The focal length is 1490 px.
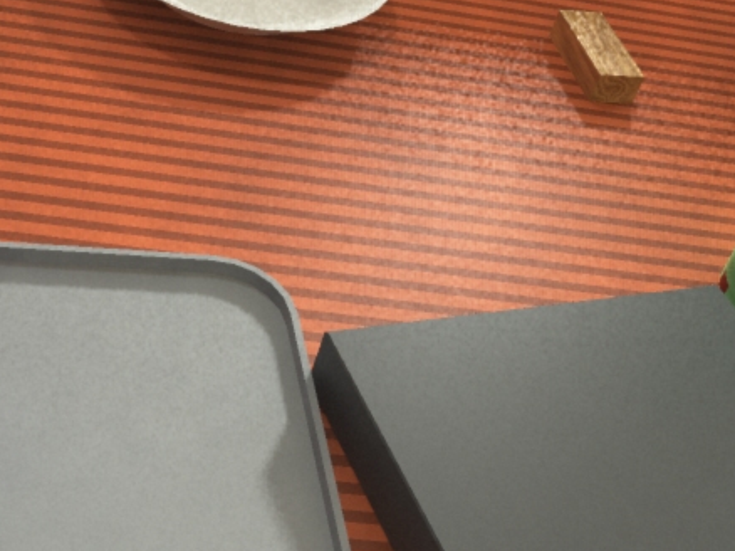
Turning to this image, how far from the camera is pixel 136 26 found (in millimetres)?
706

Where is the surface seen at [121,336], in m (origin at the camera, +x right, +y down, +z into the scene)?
(-0.091, 0.023, 0.548)

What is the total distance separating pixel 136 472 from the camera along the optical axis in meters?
0.503

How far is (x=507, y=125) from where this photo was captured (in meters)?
0.724

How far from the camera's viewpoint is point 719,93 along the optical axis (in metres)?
0.798

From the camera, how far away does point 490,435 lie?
0.525m

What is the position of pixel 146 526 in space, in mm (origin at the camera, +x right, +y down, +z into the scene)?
(-72, 82, 488)

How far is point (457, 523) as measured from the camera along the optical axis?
19.35 inches

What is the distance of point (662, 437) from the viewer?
547mm

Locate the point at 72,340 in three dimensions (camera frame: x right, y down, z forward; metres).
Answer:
(-0.107, 0.024, 0.540)

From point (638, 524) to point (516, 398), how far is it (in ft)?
0.204

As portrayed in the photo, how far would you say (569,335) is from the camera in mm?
576

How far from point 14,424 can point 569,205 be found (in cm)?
29.3

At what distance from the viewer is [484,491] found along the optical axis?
50.5 cm
